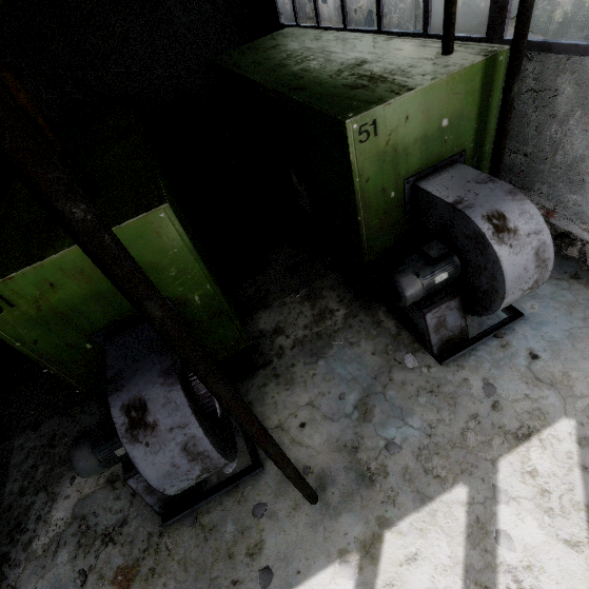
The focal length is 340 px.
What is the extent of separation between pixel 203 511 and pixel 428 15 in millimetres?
7947

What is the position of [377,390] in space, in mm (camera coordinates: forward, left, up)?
(4564, -1097, -1265)

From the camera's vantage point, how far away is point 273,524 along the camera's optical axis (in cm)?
384

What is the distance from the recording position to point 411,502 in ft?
12.1

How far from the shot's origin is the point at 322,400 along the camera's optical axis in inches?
183

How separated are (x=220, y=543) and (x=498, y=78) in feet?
19.9

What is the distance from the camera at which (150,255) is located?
10.9ft

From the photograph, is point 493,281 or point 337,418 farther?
point 337,418

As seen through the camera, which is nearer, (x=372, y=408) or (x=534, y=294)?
(x=372, y=408)

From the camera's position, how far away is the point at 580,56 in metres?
3.87

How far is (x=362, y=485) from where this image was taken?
389 cm

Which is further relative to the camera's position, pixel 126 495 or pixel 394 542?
pixel 126 495

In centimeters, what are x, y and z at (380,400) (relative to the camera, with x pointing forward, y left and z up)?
(446, -111, -137)

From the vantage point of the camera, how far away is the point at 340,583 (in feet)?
11.1

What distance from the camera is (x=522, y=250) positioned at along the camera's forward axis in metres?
3.54

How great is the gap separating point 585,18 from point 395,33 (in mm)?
9461

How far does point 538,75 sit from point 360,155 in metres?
2.87

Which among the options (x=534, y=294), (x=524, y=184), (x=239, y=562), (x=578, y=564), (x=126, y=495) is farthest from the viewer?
(x=524, y=184)

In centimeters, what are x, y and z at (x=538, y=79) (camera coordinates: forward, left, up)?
(438, -317, 280)

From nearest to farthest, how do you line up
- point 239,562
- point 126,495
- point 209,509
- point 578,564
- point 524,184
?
1. point 578,564
2. point 239,562
3. point 209,509
4. point 126,495
5. point 524,184

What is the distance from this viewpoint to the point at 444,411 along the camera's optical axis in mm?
4199

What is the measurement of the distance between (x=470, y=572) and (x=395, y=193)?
3935mm

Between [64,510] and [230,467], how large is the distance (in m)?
2.34
